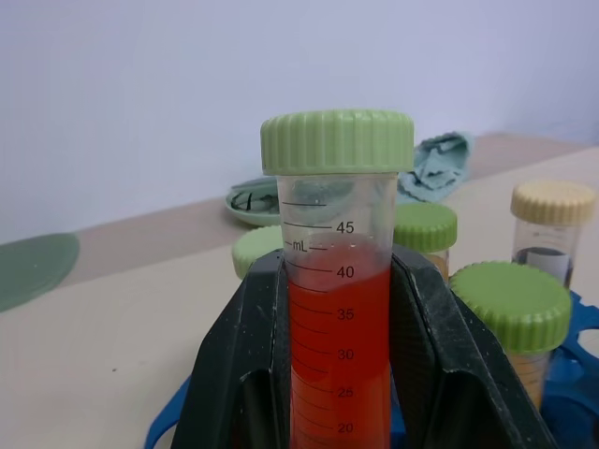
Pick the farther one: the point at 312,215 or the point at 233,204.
The point at 233,204
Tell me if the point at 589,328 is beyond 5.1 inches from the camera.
Yes
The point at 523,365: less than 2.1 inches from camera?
No
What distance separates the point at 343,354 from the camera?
About 3.2 inches
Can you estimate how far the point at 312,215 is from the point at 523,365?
About 3.5 inches
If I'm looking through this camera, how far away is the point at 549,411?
About 6.0 inches
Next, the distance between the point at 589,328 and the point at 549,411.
About 2.6 inches
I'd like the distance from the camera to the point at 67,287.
About 15.4 inches
